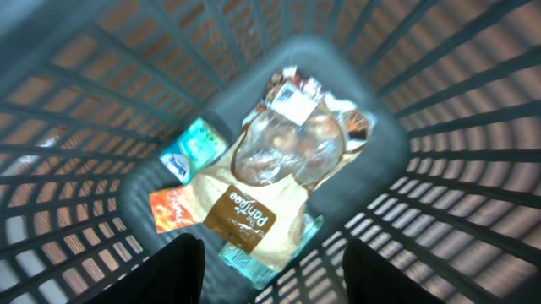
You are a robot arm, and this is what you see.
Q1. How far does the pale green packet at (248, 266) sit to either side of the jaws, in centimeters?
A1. 2.8 cm to the left.

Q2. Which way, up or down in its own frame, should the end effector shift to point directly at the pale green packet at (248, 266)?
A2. Down.

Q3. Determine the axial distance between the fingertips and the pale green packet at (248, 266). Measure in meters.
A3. 0.173 m.

